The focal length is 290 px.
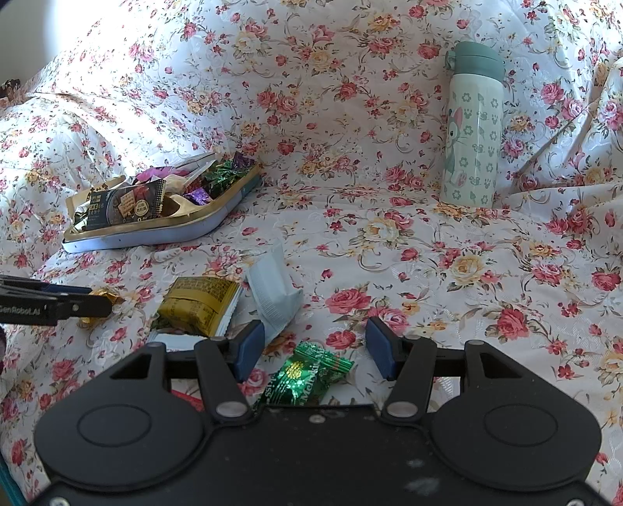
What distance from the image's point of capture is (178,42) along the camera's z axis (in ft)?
0.890

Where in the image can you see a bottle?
(471, 129)

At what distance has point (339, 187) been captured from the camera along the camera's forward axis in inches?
14.47

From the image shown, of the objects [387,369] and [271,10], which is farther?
[271,10]

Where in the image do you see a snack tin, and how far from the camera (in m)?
[164,238], 0.277 m

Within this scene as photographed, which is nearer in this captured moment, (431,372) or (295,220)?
(431,372)

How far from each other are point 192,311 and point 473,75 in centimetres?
32.8

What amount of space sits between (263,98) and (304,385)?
1.163 ft

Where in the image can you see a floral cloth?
(389, 241)

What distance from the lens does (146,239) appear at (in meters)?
0.281

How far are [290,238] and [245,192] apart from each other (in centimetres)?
13.4

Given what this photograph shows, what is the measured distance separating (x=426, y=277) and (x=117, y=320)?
0.247m

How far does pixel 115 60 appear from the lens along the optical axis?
11.41 inches

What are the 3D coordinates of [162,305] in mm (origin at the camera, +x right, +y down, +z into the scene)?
(-105, 33, 173)

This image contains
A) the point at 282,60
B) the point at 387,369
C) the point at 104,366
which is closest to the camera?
the point at 387,369

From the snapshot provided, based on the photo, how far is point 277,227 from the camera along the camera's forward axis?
0.282 m

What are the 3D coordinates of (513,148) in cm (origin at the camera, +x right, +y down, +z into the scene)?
(23.0, -12.8, 27.2)

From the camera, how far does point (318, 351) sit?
0.147 meters

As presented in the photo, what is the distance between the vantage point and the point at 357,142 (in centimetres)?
37.4

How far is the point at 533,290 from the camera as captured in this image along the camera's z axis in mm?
163
